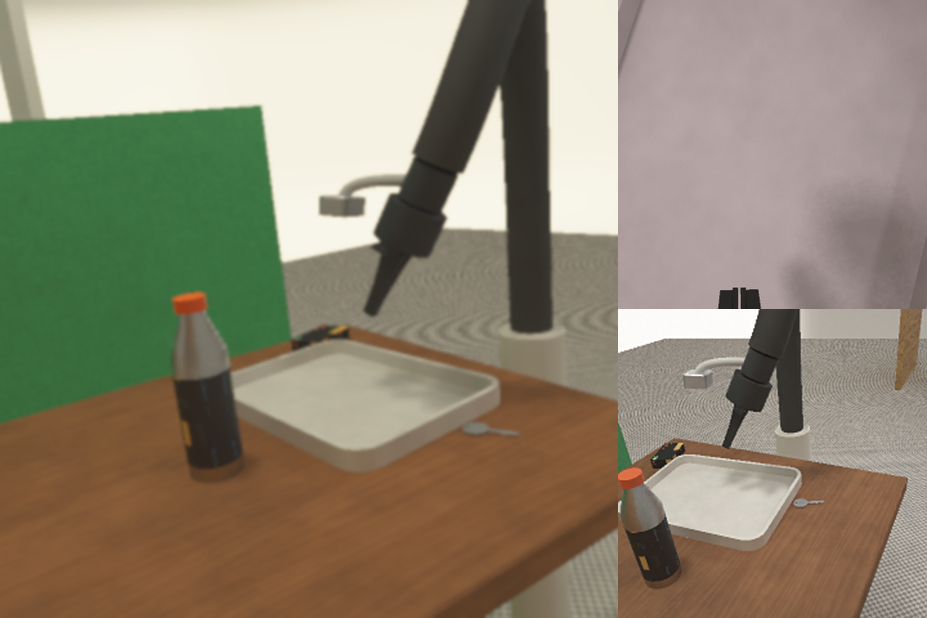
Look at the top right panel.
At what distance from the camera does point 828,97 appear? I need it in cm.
The camera is 22 centimetres from point 828,97.
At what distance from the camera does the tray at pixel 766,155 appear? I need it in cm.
The camera is 22 centimetres from the tray at pixel 766,155.
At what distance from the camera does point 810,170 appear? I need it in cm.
The camera is 22 centimetres from point 810,170.
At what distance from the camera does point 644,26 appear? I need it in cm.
The camera is 23 centimetres from point 644,26.
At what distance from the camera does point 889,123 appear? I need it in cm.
The camera is 22 centimetres from point 889,123.
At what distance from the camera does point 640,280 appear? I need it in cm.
The camera is 21 centimetres from point 640,280.
